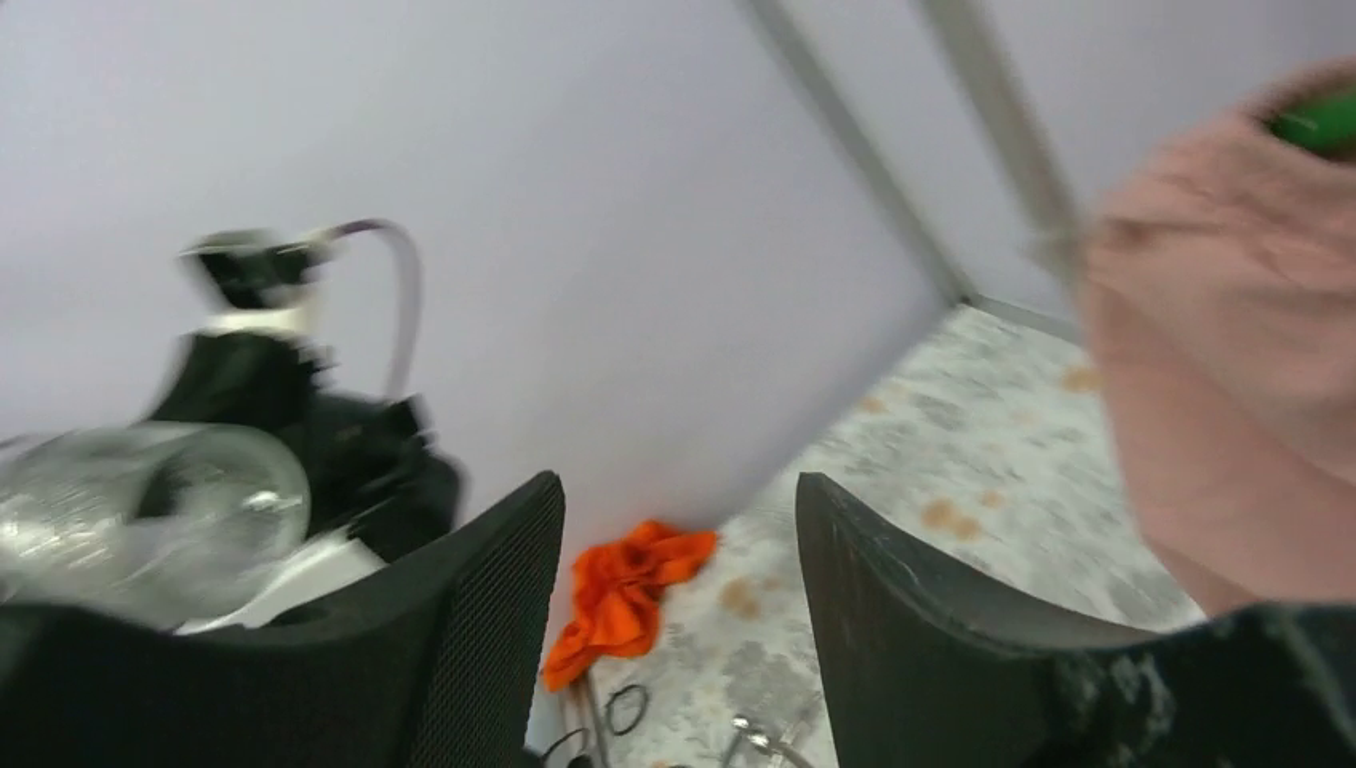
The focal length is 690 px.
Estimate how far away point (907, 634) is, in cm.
7.6
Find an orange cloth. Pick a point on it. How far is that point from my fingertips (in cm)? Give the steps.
Where the fingertips would meet: pixel (680, 477), depth ≈ 14.9 cm
Orange cloth: pixel (634, 567), depth ≈ 93.0 cm
Forward = object depth − fingertip depth = 93.0 − 14.9 = 78.1 cm
Right of the fingertips ≈ -6.7 cm
Down from the fingertips ≈ 21.7 cm
Straight-line distance = √(forward² + right² + down²) = √(78.1² + (-6.7)² + 21.7²) = 81.3 cm
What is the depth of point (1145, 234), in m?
0.25
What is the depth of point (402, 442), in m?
0.49
